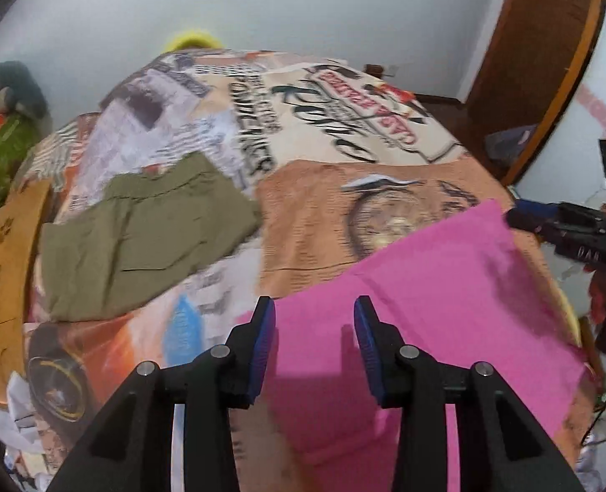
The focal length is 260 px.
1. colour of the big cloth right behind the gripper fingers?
bright pink
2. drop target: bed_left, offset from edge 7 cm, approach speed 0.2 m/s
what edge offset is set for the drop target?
7 cm
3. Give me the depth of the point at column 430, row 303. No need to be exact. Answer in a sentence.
It's about 7 inches away.
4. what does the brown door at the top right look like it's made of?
It looks like wood.
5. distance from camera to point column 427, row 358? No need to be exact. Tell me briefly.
About 3 inches from the camera.
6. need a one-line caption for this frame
Robot grippers over a bed with a printed cover and two pieces of clothing or cloth laid on it.
